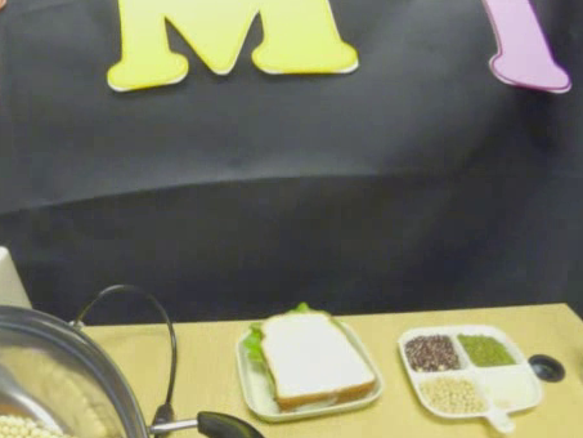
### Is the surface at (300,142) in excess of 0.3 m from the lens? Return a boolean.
True

